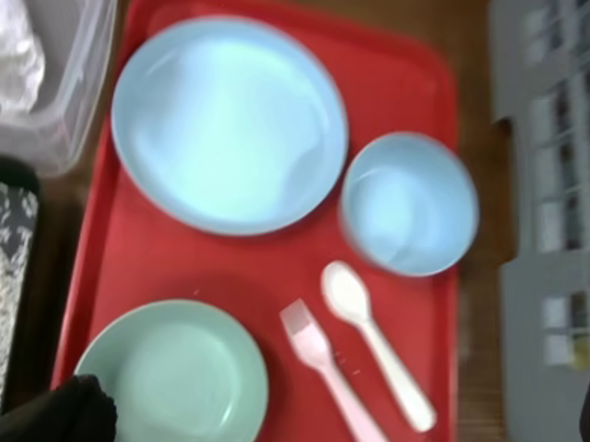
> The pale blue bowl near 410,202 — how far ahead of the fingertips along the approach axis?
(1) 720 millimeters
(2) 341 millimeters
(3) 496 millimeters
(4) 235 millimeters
(2) 341 millimeters
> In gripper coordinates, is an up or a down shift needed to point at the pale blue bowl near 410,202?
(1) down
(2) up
(1) down
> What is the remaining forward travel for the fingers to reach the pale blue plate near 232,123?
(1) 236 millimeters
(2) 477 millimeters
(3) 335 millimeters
(3) 335 millimeters
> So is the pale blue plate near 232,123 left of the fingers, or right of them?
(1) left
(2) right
(1) left
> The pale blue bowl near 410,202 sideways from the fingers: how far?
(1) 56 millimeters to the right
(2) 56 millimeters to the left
(1) 56 millimeters to the right
